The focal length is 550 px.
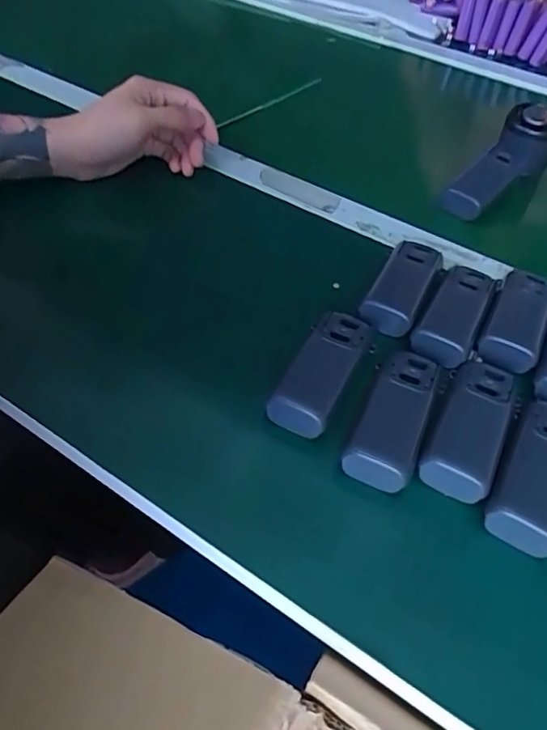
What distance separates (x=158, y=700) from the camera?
0.922 ft

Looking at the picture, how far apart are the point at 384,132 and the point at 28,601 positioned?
100.6 centimetres

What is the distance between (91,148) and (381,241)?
0.858 ft

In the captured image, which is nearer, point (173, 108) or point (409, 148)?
point (173, 108)

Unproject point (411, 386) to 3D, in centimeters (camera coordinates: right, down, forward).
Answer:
(8.9, 1.4, 35.3)

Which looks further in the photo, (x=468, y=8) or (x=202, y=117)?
(x=468, y=8)

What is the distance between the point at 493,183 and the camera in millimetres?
560

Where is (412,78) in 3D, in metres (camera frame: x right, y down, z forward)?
(0.220, -0.454, 0.869)

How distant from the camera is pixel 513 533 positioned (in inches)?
11.81

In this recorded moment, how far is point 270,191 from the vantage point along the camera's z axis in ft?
1.694

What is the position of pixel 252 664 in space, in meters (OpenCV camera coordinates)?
(-0.011, 0.150, 0.275)

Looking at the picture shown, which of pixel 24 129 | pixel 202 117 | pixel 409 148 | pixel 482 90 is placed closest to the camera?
pixel 24 129

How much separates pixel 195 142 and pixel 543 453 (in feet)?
1.296

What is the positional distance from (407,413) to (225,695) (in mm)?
183

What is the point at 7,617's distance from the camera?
0.357m

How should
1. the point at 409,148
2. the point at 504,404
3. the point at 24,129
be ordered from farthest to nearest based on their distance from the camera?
the point at 409,148 > the point at 24,129 > the point at 504,404

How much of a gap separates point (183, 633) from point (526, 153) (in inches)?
21.06

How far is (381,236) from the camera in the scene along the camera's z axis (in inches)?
18.83

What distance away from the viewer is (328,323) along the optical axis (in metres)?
0.390

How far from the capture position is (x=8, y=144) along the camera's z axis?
45.2 cm

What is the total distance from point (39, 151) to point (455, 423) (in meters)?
0.396

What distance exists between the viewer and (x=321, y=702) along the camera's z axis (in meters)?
0.259
